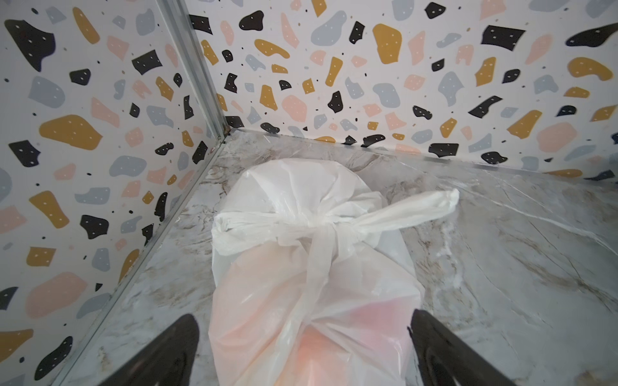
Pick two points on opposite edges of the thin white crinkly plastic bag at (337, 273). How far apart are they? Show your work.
Actual size ≈ 26.6 cm
Endpoints: (212, 270), (416, 276)
Size in pixels = √((416 − 212)² + (276 − 270)²) = 204 px
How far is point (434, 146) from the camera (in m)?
0.471
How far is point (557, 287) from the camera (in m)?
0.308
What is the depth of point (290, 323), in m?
0.218
